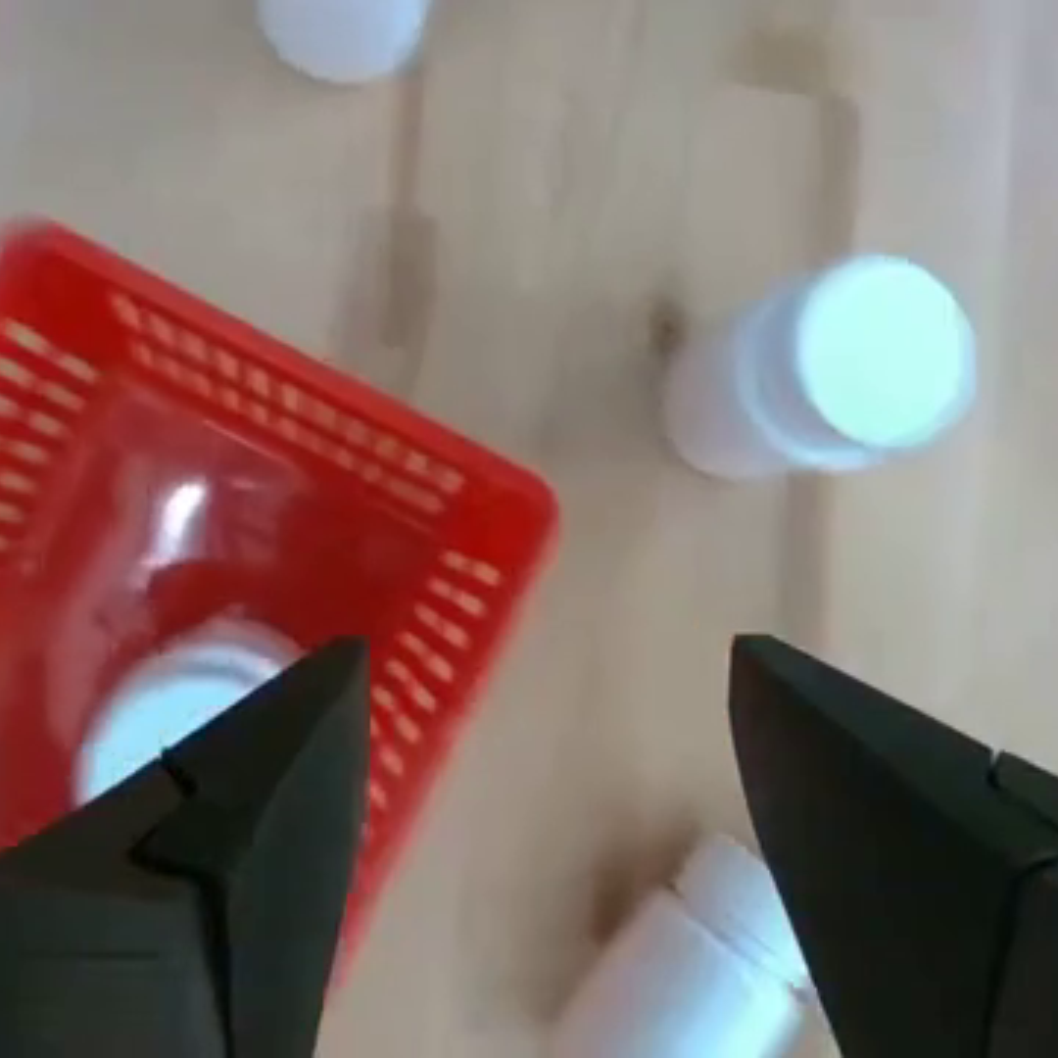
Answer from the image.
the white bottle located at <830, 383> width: 1.5 inches
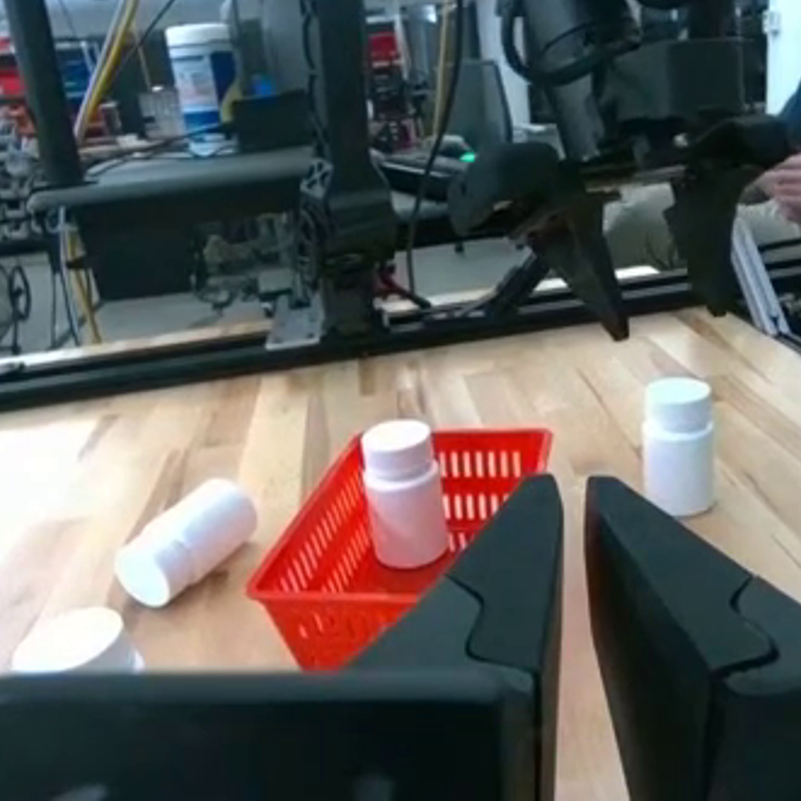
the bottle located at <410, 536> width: 1.5 inches
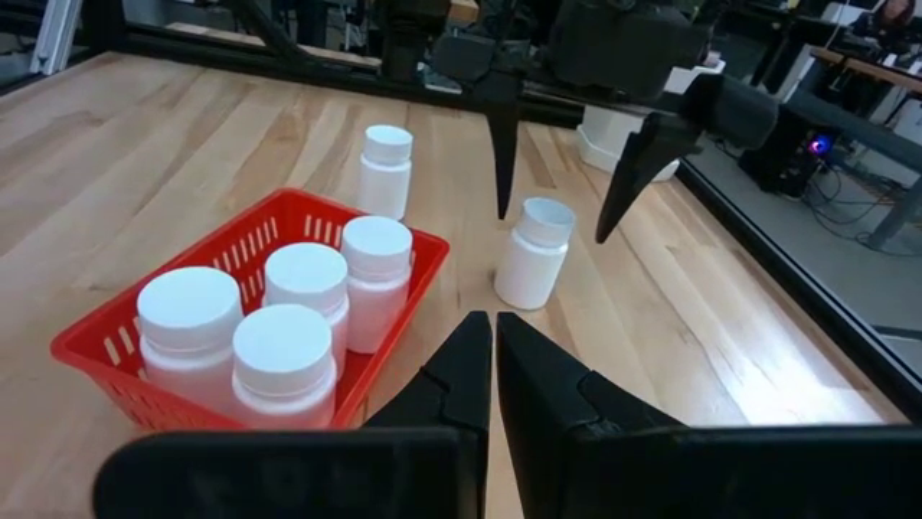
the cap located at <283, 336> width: 1.3 inches
